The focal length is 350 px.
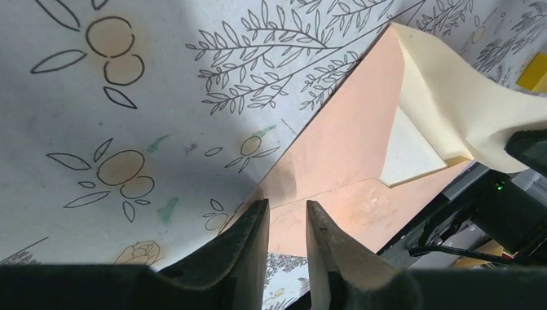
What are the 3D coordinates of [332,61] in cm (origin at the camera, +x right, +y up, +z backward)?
(2.0, 3.2, -12.1)

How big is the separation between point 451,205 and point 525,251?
0.276ft

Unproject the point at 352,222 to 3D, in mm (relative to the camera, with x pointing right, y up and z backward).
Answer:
(52, -44, -228)

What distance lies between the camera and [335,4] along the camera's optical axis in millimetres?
106

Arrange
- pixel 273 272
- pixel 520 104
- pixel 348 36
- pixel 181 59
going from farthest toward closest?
1. pixel 273 272
2. pixel 520 104
3. pixel 348 36
4. pixel 181 59

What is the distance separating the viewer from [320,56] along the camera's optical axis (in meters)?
0.116

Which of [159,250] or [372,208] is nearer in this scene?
[159,250]

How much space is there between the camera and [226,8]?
87mm

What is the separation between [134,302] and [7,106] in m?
0.062

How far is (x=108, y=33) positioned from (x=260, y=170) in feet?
0.243

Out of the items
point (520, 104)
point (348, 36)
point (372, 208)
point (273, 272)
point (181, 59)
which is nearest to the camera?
point (181, 59)

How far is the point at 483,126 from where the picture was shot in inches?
6.46

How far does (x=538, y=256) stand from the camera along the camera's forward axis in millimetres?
324

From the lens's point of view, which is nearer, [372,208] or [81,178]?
[81,178]

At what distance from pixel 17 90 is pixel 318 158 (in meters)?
0.109

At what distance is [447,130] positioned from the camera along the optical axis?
177 mm

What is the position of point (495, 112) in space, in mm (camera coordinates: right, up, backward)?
(103, 20, -157)

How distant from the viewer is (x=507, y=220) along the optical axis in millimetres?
355

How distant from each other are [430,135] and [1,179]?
185mm

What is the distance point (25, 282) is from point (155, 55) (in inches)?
2.45

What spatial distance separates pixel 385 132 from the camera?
0.176 m

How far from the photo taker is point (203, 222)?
5.32 inches

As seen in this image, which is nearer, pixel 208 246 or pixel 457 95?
pixel 208 246
